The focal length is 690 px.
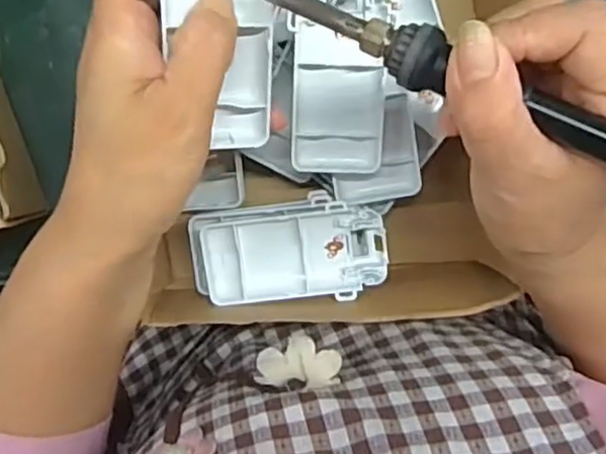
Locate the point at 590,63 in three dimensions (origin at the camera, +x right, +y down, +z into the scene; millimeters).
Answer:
(95, -54, 234)

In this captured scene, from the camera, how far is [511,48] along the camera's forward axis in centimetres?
23.9

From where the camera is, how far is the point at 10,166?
0.327 meters

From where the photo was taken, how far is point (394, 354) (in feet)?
1.123

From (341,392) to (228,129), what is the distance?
0.129m

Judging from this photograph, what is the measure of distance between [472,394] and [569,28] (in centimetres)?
15.5

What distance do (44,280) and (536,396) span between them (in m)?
0.217

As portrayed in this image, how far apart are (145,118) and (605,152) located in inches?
6.45

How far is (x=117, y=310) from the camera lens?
306 millimetres

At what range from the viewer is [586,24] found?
229 millimetres

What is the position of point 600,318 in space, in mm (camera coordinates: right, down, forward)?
(136, 42, 316)

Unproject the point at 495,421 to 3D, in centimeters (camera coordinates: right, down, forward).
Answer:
(8.0, 8.2, 28.6)

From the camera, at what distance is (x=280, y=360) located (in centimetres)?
30.5

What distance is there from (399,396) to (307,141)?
13.4cm

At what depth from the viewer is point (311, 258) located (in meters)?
0.369

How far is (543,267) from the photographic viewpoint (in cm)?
30.3

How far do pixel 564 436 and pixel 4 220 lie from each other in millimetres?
266

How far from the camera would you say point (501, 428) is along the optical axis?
0.283m
